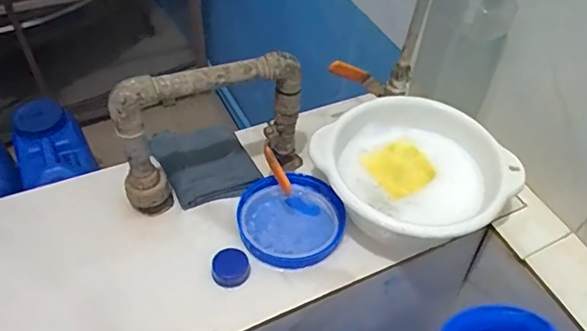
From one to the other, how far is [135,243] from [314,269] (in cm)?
19.9

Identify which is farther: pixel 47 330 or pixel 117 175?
pixel 117 175

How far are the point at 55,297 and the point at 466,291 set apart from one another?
1.617 ft

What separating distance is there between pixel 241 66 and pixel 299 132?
0.590 feet

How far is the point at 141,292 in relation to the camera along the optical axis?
543 mm

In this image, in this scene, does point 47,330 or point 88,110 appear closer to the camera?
point 47,330

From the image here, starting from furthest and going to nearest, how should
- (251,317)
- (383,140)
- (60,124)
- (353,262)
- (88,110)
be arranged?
(88,110) → (60,124) → (383,140) → (353,262) → (251,317)

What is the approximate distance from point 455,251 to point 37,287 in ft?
1.60

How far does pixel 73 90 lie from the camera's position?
202.2cm

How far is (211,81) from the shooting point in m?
0.50

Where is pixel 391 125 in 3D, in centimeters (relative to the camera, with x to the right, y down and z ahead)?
(12.3, -5.0, 62.0)

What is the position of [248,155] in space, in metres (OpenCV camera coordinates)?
(-0.056, -0.012, 0.639)

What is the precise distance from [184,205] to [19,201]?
18.8 cm

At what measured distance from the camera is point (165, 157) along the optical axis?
2.062 feet

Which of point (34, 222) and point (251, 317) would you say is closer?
point (251, 317)

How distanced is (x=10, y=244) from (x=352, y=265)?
386mm

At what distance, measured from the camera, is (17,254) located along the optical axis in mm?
581

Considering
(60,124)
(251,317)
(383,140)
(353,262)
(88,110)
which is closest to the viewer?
(251,317)

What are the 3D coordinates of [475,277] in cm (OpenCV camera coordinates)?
(23.8, 14.7, 63.7)

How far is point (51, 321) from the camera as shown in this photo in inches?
21.25

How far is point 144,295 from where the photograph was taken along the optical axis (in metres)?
0.54

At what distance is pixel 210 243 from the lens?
1.836 feet

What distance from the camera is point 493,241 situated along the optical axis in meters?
0.61
